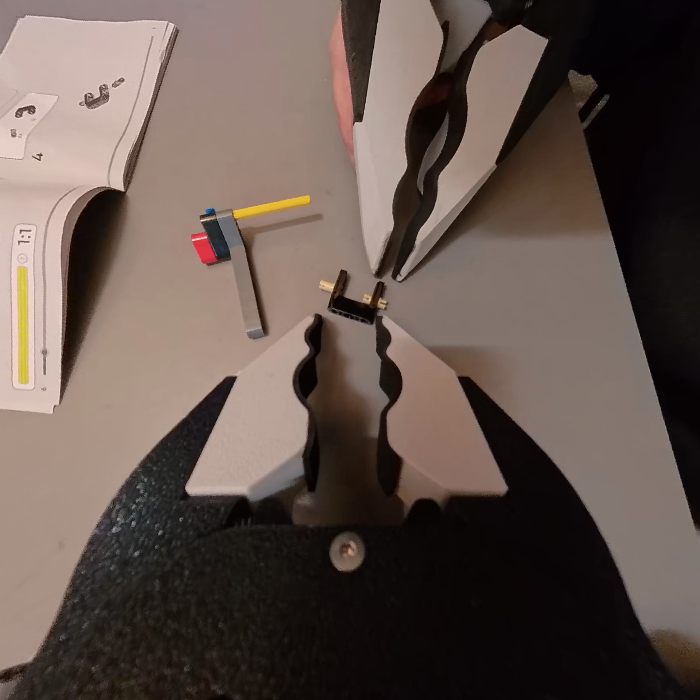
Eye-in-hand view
I'd like to know the distance between point 455,308 and point 448,390.
(A) 26.1 cm
(B) 4.5 cm
(C) 14.5 cm
(D) 8.0 cm
D
How much distance separates the camera from point 143,214?
(A) 7.9 cm
(B) 16.9 cm
B
What is the range offset of point 25,425 behind point 448,390?
(A) 4.9 cm
(B) 3.4 cm
(C) 6.9 cm
A
